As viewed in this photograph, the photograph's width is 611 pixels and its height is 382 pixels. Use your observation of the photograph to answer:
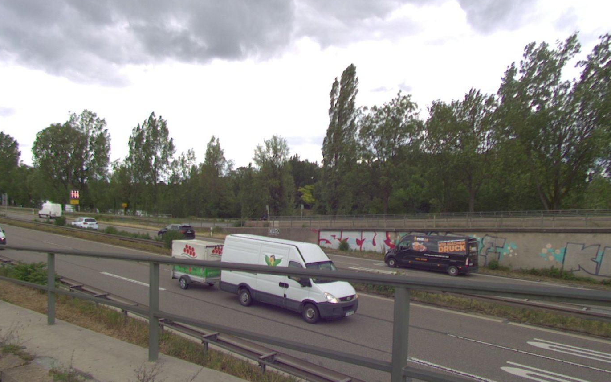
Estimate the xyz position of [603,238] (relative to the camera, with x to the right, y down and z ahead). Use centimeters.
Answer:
(1835, 286, 2818)

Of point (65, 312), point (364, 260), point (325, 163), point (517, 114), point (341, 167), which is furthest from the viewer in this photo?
point (325, 163)

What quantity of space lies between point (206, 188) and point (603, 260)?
189 feet

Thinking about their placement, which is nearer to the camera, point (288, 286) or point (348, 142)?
point (288, 286)

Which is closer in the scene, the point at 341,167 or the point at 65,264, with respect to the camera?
the point at 65,264

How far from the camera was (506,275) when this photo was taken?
29.8 metres

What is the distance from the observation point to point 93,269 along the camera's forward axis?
24.4m

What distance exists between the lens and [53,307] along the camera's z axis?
15110 mm

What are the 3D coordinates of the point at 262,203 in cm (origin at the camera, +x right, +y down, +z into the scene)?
(-753, 215, 7587)

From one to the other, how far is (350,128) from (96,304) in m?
45.4

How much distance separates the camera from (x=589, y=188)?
38.0m

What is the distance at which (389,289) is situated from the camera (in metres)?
20.6

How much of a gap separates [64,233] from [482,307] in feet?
134

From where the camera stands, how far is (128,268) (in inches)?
1004

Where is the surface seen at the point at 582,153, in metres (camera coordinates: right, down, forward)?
(24.31, -3.17, 40.43)

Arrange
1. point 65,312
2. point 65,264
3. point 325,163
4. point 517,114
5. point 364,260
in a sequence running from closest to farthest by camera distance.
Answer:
point 65,312, point 65,264, point 364,260, point 517,114, point 325,163

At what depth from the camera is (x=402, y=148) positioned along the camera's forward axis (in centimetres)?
4405

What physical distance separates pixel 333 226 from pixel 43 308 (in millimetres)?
36230

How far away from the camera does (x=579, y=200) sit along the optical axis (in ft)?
141

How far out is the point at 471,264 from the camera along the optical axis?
90.7 feet

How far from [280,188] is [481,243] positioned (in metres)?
39.9

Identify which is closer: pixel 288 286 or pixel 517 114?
pixel 288 286

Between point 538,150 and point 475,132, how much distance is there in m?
11.8
